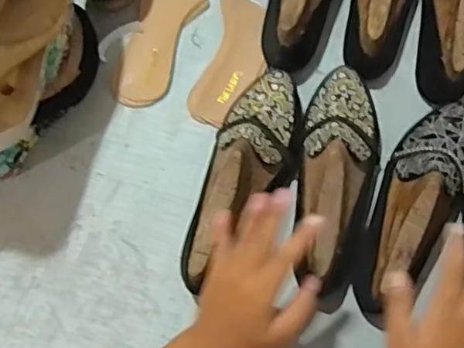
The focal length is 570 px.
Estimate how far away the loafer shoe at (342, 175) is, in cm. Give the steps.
Edges: (348, 67), (322, 311)
True size parallel to the image plane ~ 24.6 cm
Apparent size = sqrt((348 - 322)**2 + (311 - 67)**2) = 245 px
Distance = focal length * true size / apparent size = 570 * 24.6 / 245 = 57.2 cm
